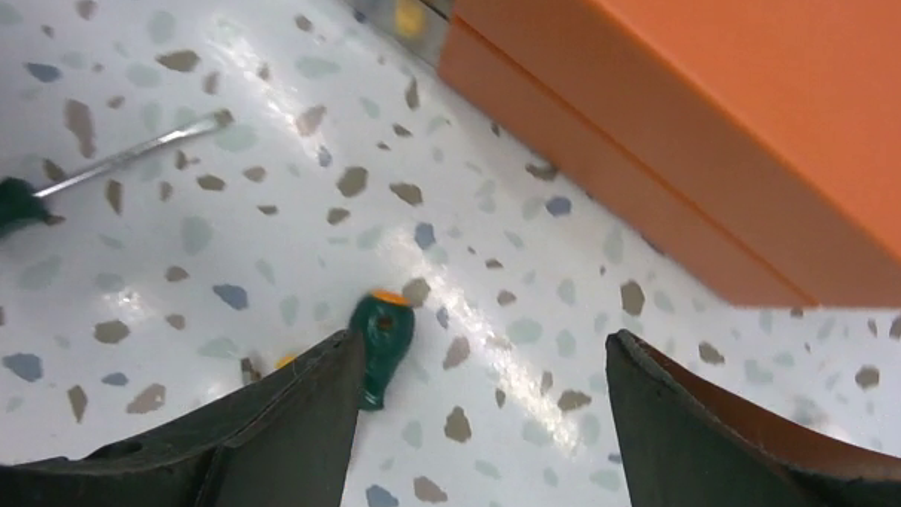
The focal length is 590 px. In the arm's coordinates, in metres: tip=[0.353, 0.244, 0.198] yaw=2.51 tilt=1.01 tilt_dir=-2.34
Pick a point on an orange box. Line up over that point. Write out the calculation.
Orange box: at (735, 67)
Where the gripper would land: (418, 340)
Gap right in the image ≈ 0.099 m
Gap up in the image ≈ 0.097 m
Image right, in the arm's axes = (cos(yaw), sin(yaw)) = (cos(2.51), sin(2.51)) = (-0.807, 0.590)
Image up, in the arm's axes = (-sin(yaw), cos(yaw)) = (-0.590, -0.807)
Move = gap right × image right + gap up × image up = 0.099 × (-0.807, 0.590) + 0.097 × (-0.590, -0.807) = (-0.137, -0.020) m
Goal = tip + move = (0.353, 0.244) + (-0.137, -0.020) = (0.216, 0.224) m
Distance to move = √((-0.137)² + (-0.020)²) = 0.138 m
Lined up before the move (within 0.02 m)? 0.138 ≥ 0.02, so no
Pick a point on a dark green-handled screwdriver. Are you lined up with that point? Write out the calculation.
Dark green-handled screwdriver: at (21, 202)
Where the gripper would land: (418, 340)
Gap right in the image ≈ -0.192 m
Gap up in the image ≈ 0.064 m
Image right, in the arm's axes = (cos(yaw), sin(yaw)) = (cos(2.51), sin(2.51)) = (-0.807, 0.590)
Image up, in the arm's axes = (-sin(yaw), cos(yaw)) = (-0.590, -0.807)
Move = gap right × image right + gap up × image up = -0.192 × (-0.807, 0.590) + 0.064 × (-0.590, -0.807) = (0.117, -0.165) m
Goal = tip + move = (0.353, 0.244) + (0.117, -0.165) = (0.470, 0.079) m
Distance to move = √(0.117² + (-0.165)²) = 0.202 m
Lined up (within 0.02 m)? 0.202 ≥ 0.02, so no
